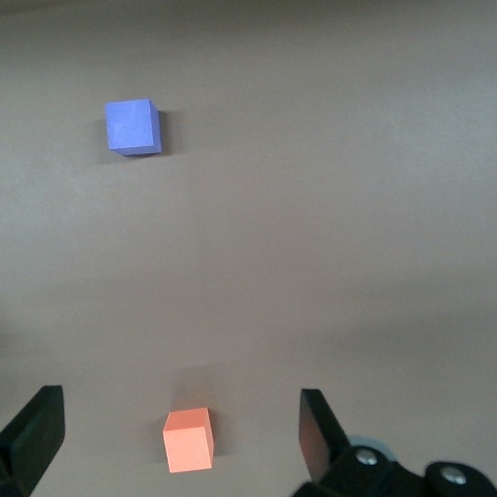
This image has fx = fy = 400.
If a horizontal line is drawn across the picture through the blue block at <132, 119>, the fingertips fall below it.
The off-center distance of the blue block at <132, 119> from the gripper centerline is 8.8 centimeters to the left.
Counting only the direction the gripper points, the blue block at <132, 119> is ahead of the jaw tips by 37.4 centimeters.
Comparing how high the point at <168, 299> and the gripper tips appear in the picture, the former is higher.
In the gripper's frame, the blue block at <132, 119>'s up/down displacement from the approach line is 18.5 centimeters up.
